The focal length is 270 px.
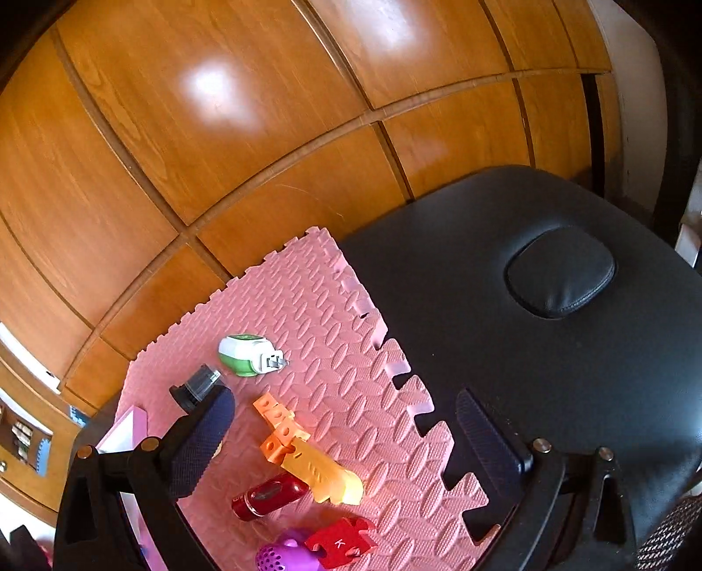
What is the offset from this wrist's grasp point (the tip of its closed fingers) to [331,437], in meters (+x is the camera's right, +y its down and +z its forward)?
(-0.013, 0.071, 0.076)

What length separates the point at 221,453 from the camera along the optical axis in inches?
9.31

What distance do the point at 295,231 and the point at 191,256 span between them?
20.3cm

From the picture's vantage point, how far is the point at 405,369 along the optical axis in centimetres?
22.1

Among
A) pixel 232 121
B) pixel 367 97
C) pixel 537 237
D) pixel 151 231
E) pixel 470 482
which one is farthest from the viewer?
pixel 151 231

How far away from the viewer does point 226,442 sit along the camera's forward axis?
0.245 metres

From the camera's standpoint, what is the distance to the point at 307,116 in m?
0.354

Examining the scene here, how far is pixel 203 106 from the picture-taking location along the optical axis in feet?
0.962

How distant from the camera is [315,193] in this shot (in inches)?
17.39

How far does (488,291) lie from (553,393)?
0.129 m

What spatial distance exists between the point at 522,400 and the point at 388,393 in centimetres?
11.3

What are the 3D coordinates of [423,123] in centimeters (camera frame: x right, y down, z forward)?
(14.3, -33.3, 39.5)

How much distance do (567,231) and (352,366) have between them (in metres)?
0.314

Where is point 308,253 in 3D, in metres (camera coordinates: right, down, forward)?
(-0.058, -0.084, 0.417)

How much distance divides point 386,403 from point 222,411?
0.142 m

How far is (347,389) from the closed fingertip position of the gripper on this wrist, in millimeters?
107

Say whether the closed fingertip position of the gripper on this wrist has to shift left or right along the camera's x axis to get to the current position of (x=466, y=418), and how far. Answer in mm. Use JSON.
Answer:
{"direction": "right", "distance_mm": 48}

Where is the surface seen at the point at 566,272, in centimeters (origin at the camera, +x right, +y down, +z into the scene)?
(24.0, -3.7, 21.9)

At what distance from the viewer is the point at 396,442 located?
0.180 m

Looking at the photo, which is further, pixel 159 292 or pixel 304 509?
pixel 159 292

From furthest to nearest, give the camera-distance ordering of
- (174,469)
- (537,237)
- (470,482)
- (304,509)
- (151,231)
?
1. (151,231)
2. (537,237)
3. (304,509)
4. (470,482)
5. (174,469)

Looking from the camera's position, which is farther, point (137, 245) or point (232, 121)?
point (137, 245)

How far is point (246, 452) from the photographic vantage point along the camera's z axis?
227 millimetres

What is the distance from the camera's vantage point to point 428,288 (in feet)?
0.922

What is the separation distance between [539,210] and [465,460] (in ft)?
1.124

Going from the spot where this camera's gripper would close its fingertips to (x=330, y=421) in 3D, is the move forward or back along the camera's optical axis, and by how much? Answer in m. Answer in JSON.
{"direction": "forward", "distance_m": 0.086}

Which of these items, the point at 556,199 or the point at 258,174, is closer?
the point at 556,199
